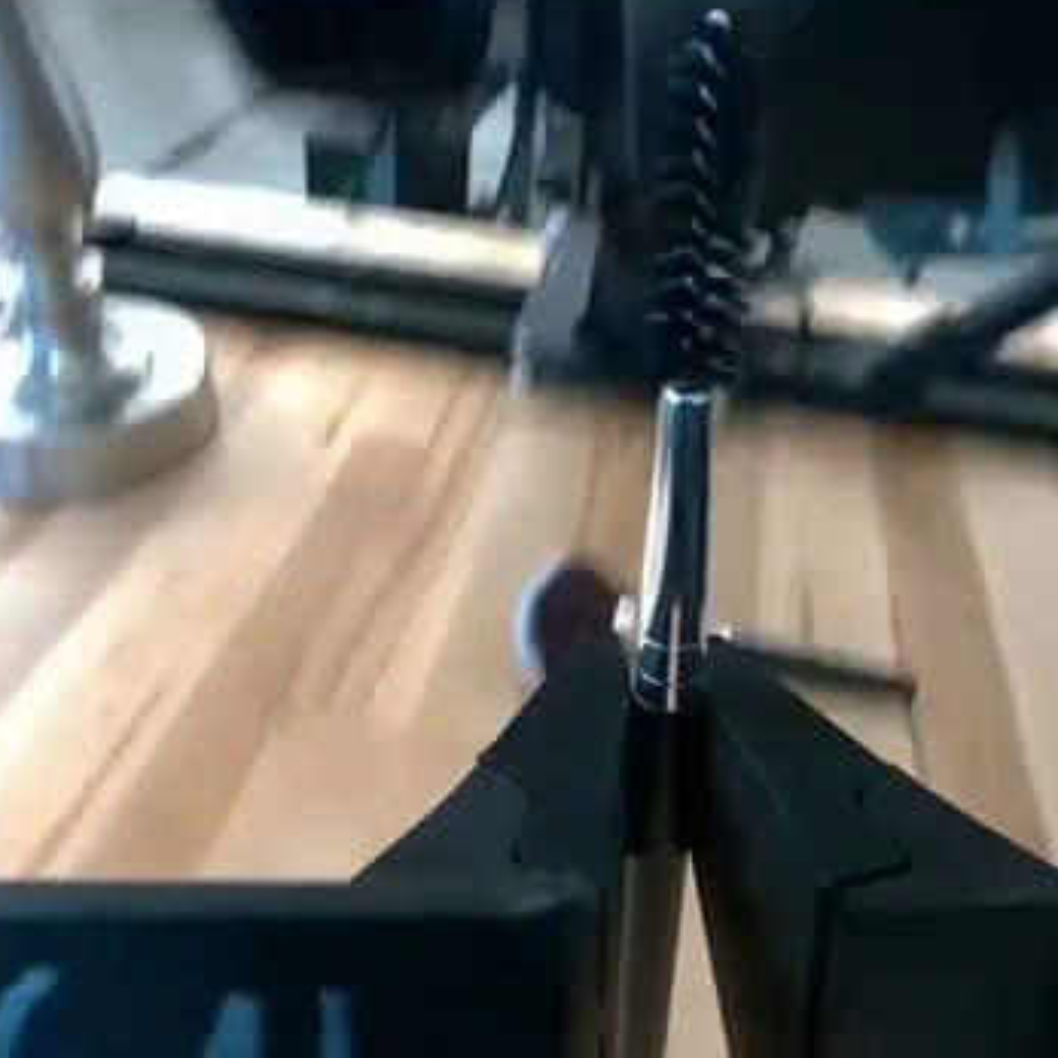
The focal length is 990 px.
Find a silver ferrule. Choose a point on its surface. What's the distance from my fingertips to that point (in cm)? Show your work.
Where the fingertips would meet: at (668, 693), depth ~ 11.0 cm
Silver ferrule: at (681, 458), depth ~ 9.3 cm
Forward = object depth - fingertip depth = 9.3 - 11.0 = -1.7 cm
Right of the fingertips ~ 0.0 cm
Down from the fingertips ~ -2.5 cm
Distance = sqrt(forward**2 + right**2 + down**2) = sqrt((-1.7)**2 + 0.0**2 + (-2.5)**2) = 3.0 cm
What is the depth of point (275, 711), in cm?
34.6
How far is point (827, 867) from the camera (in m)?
0.061
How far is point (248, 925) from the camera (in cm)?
3.4
